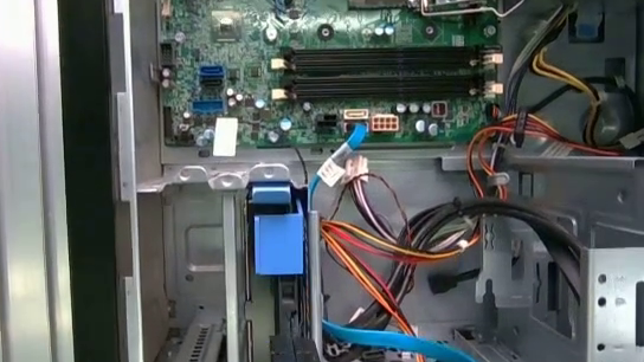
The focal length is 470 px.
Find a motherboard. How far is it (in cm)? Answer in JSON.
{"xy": [308, 25], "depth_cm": 34.0}
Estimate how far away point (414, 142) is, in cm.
35.0
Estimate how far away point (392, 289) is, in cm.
29.4
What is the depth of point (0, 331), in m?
0.372
